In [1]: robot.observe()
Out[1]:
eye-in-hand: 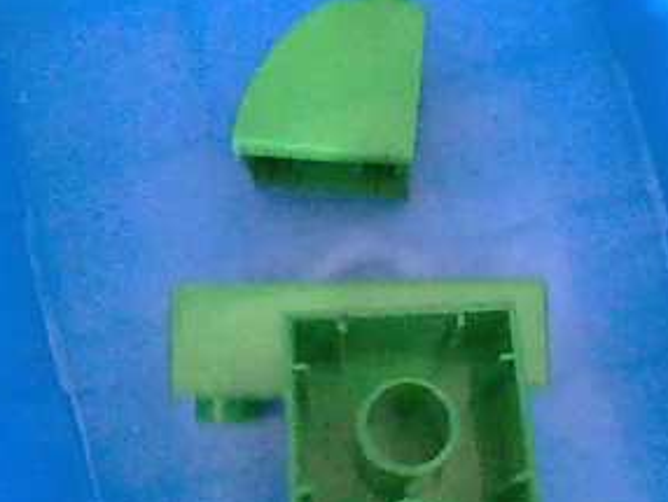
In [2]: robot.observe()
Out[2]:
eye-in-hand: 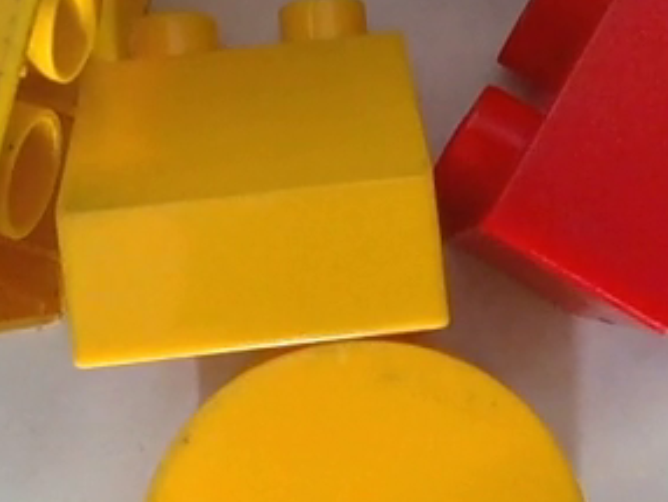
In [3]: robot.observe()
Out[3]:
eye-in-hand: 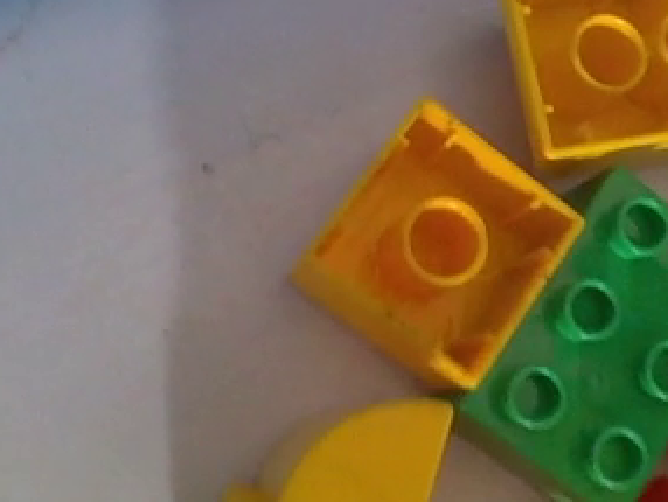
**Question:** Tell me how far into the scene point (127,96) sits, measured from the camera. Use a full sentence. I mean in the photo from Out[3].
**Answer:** The range from the camera to point (127,96) is 6.0 inches.

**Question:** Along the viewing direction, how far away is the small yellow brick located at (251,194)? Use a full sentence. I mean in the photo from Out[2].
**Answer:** The distance between the lens and the small yellow brick located at (251,194) is 3.0 inches.

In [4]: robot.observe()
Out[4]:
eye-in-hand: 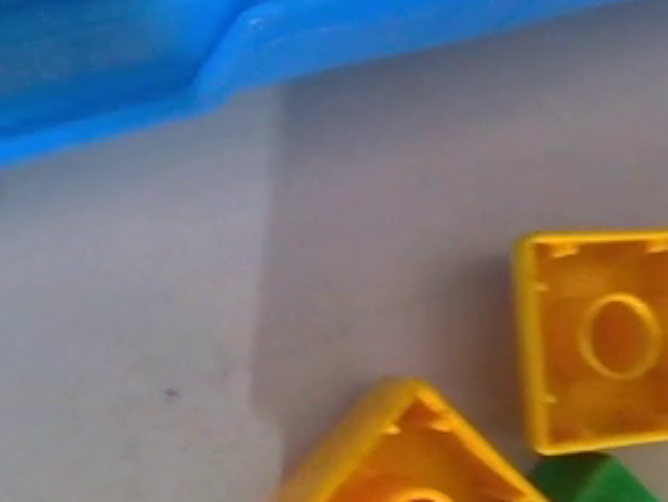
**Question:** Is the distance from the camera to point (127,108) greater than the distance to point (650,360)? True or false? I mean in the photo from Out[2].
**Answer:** false

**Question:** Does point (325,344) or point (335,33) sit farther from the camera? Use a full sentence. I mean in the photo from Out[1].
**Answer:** Ranking point (325,344) and point (335,33) by depth, the farther comes out as point (335,33).

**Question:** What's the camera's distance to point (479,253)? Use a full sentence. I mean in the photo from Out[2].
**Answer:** Looking through the camera, point (479,253) is about 3.8 inches away.

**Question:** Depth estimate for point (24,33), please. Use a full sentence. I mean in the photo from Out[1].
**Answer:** Point (24,33) is at a depth of 7.7 inches.

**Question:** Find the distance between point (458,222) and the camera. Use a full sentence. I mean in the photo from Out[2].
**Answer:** The distance from the camera to point (458,222) is 3.4 inches.

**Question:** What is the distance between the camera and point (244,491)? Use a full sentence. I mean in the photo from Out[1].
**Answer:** The distance from the camera to point (244,491) comes out to 7.1 inches.

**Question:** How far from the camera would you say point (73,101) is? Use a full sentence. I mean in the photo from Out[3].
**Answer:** Point (73,101) is at a depth of 6.0 inches.

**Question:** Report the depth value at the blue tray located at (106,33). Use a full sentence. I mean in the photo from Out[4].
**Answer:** The depth of the blue tray located at (106,33) is 3.6 inches.

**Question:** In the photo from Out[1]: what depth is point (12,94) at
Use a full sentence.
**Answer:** Point (12,94) appears at a camera distance of 7.7 inches.

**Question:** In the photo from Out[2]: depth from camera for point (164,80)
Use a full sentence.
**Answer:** Seen from the camera, point (164,80) lies at a depth of 3.5 inches.

